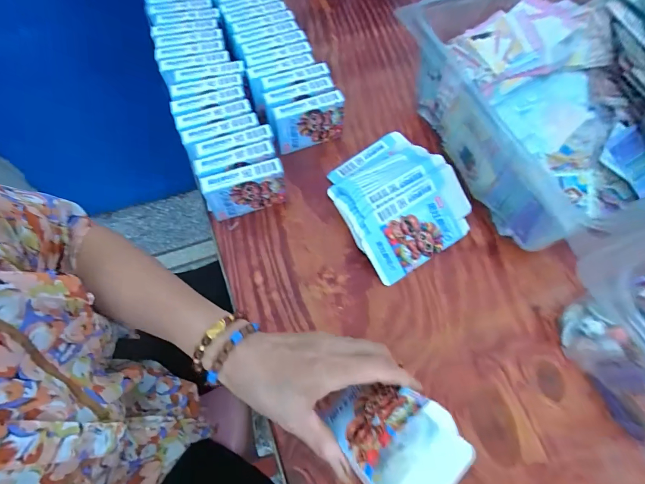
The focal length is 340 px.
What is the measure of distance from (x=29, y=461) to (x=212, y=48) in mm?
471

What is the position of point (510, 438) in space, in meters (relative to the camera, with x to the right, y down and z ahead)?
(0.185, 0.194, 0.333)

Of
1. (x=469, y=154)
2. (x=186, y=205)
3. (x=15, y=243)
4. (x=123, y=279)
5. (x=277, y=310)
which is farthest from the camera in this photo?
(x=186, y=205)

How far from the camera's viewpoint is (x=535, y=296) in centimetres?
38.9

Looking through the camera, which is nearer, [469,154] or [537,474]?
[537,474]

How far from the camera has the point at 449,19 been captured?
44.1 centimetres

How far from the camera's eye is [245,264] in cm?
40.1

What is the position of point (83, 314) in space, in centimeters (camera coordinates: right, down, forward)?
(-18.8, 5.7, 26.6)

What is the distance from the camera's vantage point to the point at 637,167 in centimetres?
39.1

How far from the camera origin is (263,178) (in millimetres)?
379

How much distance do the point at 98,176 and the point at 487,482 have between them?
1.203 meters

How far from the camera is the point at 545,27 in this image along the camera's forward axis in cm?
40.6

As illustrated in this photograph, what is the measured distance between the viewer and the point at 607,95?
0.394 meters

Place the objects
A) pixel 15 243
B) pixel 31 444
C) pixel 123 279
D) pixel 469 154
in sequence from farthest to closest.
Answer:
pixel 469 154, pixel 123 279, pixel 15 243, pixel 31 444

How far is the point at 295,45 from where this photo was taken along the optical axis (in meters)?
0.467

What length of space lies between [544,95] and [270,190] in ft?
1.140

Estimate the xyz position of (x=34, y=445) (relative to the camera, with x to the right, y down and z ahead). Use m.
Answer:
(-0.174, 0.123, 0.204)

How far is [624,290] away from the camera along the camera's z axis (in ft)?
1.240

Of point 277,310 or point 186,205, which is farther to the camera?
point 186,205

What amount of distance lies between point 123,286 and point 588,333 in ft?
1.531

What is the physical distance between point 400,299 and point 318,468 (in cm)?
18.7

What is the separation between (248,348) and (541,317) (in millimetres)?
324

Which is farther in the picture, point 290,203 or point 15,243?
point 290,203
